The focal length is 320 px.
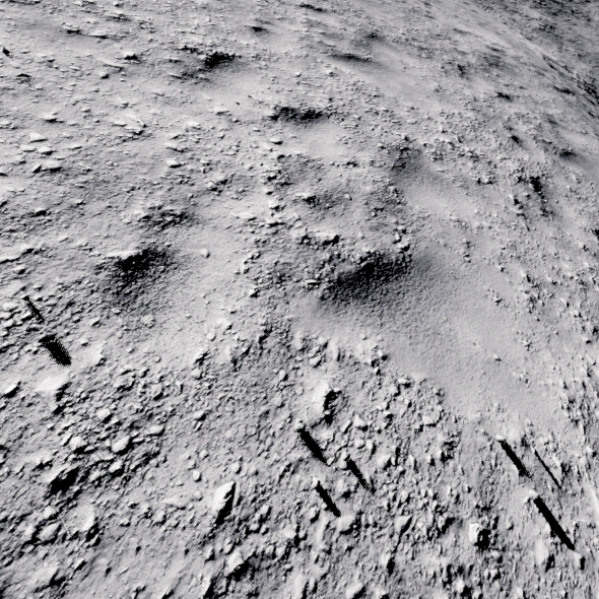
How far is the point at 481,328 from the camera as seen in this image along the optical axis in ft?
7.25

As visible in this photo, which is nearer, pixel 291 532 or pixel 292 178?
pixel 291 532

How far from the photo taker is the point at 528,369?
2.14 meters

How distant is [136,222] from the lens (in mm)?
1769

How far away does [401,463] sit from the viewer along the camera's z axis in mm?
1458

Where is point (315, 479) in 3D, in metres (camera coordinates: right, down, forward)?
(0.06, 0.69, 1.26)

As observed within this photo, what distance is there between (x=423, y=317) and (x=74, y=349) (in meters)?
1.85

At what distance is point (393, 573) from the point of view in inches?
47.5

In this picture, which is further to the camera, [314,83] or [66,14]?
[314,83]

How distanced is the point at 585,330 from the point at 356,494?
262cm

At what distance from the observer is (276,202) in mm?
2270

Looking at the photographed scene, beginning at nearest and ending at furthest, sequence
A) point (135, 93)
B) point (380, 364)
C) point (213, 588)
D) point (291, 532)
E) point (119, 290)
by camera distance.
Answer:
point (213, 588)
point (291, 532)
point (119, 290)
point (380, 364)
point (135, 93)

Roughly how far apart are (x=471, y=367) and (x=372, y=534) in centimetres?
115

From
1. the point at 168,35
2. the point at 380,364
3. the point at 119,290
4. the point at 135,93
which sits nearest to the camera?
the point at 119,290

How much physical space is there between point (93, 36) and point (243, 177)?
2.02 meters

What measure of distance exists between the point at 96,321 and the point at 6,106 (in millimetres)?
1718

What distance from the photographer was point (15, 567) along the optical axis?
91 cm

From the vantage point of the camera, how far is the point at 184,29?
11.3ft

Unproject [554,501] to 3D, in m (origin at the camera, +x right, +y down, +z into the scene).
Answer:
(1.28, 1.01, 1.63)

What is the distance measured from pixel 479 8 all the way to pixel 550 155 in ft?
76.7

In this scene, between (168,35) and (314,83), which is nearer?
(168,35)

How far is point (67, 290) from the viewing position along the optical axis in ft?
4.65

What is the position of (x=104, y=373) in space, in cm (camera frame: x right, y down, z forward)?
(-75, 28, 126)
